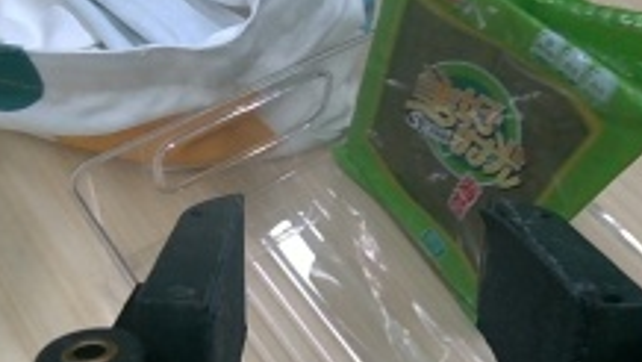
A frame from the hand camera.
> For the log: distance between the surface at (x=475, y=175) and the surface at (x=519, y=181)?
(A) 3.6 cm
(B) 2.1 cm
B
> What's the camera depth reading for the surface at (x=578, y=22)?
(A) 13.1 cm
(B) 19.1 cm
B
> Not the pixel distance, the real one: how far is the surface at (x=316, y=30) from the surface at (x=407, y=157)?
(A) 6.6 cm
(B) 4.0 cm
A
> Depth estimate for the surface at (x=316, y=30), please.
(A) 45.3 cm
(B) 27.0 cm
B
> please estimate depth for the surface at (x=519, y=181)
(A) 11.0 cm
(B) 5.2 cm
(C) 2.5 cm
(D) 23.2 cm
D
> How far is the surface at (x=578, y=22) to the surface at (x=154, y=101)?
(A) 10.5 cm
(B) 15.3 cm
B
